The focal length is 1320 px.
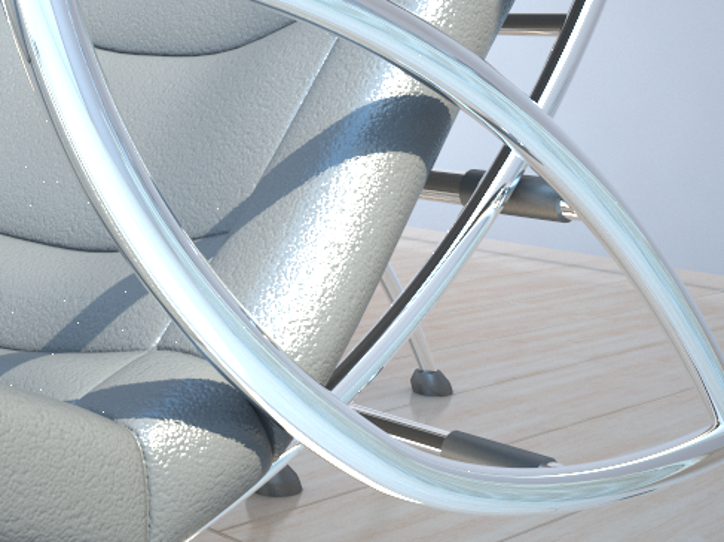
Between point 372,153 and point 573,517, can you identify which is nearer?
point 372,153

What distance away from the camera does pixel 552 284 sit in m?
3.66

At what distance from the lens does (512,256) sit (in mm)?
4161

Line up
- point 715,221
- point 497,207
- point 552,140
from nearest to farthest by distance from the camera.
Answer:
point 552,140 < point 497,207 < point 715,221

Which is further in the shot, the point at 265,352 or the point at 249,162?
the point at 249,162

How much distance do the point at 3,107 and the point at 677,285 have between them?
0.59 meters

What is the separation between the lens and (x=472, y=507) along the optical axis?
2.79 feet

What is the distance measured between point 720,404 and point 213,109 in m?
0.48

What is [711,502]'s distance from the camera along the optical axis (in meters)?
1.89

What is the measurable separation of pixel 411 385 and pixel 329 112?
1661 mm

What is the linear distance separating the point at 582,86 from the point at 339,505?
2414mm

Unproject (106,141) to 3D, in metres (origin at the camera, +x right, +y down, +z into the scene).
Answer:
(-0.12, -0.06, 0.60)

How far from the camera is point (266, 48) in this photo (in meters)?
0.95

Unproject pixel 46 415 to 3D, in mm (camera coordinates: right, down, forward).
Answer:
(-157, 72, 657)

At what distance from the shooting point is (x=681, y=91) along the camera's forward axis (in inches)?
147

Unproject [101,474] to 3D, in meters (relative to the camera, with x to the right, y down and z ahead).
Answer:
(-0.13, 0.10, 0.68)

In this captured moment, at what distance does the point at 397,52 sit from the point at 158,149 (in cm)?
30

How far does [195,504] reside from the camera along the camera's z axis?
2.38 feet

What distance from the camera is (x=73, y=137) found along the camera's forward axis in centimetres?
59

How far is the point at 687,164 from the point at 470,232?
2950 millimetres

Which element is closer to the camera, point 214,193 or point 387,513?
point 214,193

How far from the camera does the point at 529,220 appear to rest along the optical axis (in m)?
4.11

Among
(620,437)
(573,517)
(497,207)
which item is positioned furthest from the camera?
(620,437)
